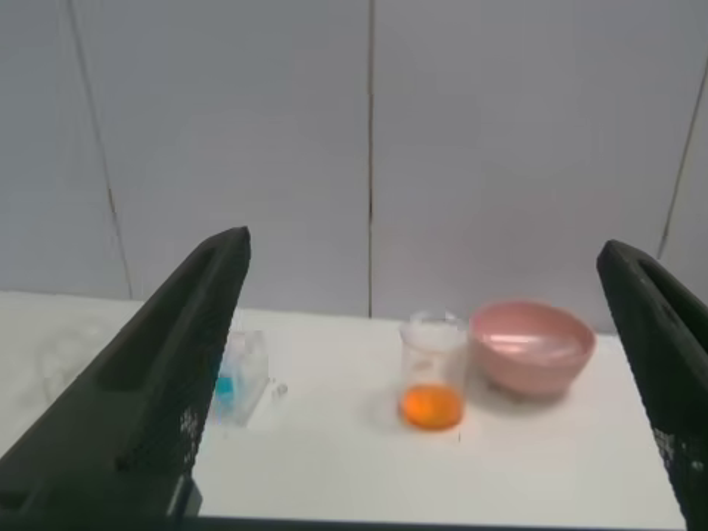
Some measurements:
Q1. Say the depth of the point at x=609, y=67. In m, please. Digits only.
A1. 0.552

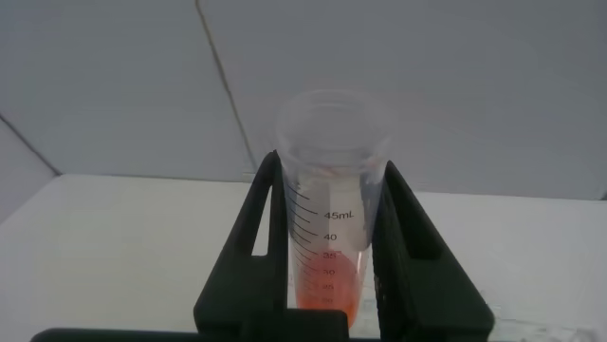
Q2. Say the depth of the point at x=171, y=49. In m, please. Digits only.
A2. 0.321

